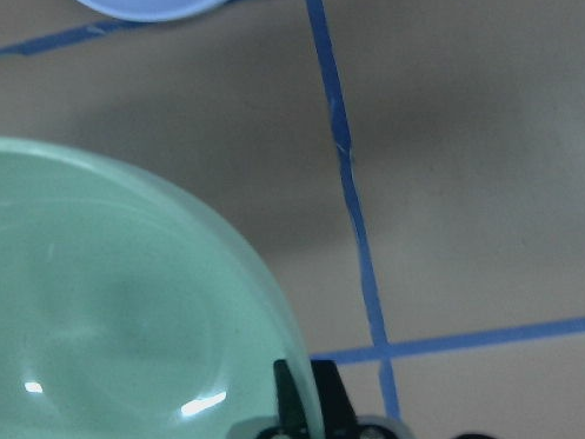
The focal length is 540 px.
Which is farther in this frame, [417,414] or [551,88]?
[417,414]

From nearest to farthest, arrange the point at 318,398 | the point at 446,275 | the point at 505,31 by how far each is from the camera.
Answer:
1. the point at 318,398
2. the point at 505,31
3. the point at 446,275

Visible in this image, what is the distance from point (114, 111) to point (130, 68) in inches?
1.15

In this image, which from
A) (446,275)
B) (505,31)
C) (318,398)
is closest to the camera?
(318,398)

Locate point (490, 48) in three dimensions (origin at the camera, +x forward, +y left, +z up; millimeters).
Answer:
(326, -118, 102)

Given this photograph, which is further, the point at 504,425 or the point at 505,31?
the point at 504,425

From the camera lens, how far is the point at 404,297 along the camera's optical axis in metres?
0.35

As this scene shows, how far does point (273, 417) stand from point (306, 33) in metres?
0.25

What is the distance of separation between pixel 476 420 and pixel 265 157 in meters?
0.22

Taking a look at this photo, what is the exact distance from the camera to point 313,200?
0.35 m

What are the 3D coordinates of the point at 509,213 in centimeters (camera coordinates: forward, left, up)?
(34.1, -13.3, 0.4)

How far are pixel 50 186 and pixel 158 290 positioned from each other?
47mm

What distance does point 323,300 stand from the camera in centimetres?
35.9

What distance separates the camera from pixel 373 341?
0.36 meters

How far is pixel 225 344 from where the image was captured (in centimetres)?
17.3

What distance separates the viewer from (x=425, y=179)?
1.123ft

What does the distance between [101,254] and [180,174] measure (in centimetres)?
18.4

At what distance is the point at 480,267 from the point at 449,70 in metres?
0.12

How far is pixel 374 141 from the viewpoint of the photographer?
1.115 ft

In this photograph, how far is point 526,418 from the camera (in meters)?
0.36

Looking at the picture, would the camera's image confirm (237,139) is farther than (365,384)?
No

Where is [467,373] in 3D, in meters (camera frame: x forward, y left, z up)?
(0.360, -0.112, -0.099)

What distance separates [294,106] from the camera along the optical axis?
1.093ft
